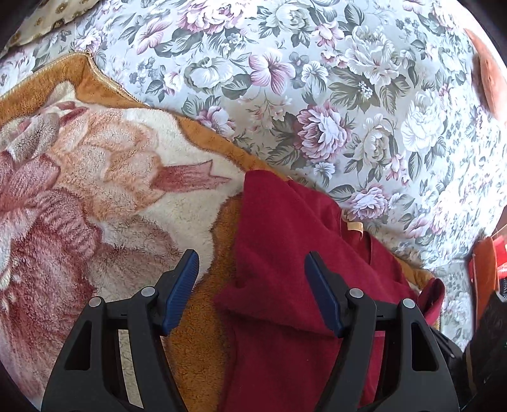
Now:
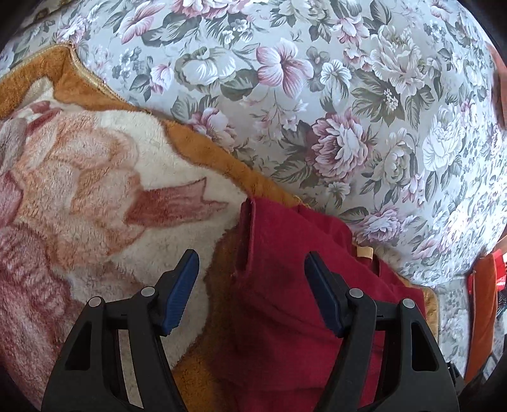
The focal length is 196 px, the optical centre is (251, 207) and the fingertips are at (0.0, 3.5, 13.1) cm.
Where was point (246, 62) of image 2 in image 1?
[240, 68]
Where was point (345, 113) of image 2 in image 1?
[324, 104]
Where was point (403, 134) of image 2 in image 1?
[380, 119]
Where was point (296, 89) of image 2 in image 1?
[282, 88]
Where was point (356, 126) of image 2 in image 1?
[334, 114]
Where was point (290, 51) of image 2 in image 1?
[276, 57]
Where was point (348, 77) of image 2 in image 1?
[325, 74]
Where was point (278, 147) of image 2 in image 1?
[270, 135]
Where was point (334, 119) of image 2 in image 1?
[314, 110]
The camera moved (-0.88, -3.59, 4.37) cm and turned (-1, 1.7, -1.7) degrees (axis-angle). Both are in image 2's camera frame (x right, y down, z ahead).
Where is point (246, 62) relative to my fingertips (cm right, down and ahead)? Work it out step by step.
In image 1: (240, 68)
Lens distortion: too large to triangulate
Depth by eye ≈ 16.4 cm
Right of the camera ≈ -0.5 cm
Down from the camera ≈ -15.2 cm
From the fingertips = (right, down, depth) − fingertips = (-0.5, -15.2, 16.4) − (0.0, 3.5, 13.1) = (-0.5, -18.7, 3.3) cm
Is that point where the fingertips would close? no
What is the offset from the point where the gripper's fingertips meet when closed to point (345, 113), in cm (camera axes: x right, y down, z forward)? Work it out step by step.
In image 1: (324, 104)
Lens distortion: too large to triangulate
Depth by eye ≈ 18.2 cm
Right of the camera ≈ 10.6 cm
Down from the camera ≈ -10.5 cm
From the fingertips = (right, down, depth) − fingertips = (10.6, -10.5, 18.2) − (0.0, 3.5, 13.1) = (10.6, -14.0, 5.1) cm
Is that point where the fingertips would close? no
